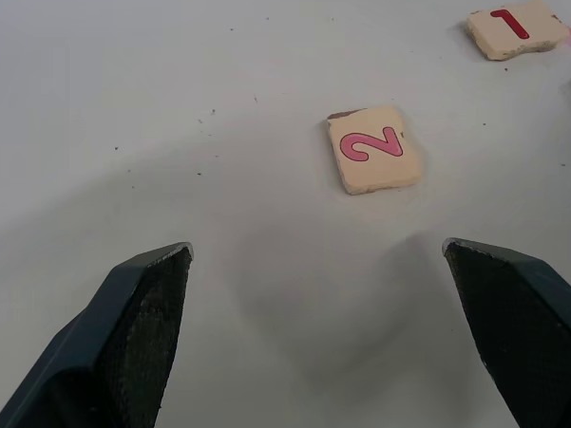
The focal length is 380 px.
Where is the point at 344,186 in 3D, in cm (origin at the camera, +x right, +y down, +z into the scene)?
(2.0, -0.9, 12.7)

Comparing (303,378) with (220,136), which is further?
(220,136)

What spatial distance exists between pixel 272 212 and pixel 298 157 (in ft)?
0.08

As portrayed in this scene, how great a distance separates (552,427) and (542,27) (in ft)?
0.56

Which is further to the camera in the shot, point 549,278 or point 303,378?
point 303,378

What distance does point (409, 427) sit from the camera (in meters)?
0.09

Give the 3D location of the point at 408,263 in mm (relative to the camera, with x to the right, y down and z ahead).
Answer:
(36, 15, 111)

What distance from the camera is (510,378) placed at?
0.245 ft

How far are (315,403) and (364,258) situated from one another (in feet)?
0.14

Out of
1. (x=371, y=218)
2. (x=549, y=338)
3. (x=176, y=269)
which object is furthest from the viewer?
(x=371, y=218)

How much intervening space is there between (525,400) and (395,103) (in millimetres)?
109

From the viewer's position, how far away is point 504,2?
17.7 cm

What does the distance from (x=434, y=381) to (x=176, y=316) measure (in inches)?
2.55

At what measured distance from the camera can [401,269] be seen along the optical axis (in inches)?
4.34

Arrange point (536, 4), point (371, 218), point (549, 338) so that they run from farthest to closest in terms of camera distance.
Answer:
point (536, 4) > point (371, 218) > point (549, 338)

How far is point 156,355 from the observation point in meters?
0.07

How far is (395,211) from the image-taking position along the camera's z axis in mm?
121

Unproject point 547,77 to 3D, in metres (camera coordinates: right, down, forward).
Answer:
(0.107, -0.056, 0.150)

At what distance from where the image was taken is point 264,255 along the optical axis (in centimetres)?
11.5

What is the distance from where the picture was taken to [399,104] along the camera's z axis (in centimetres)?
14.6

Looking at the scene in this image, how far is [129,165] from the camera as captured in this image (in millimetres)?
138

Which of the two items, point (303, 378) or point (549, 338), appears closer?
point (549, 338)

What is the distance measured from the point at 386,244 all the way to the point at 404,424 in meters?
0.05
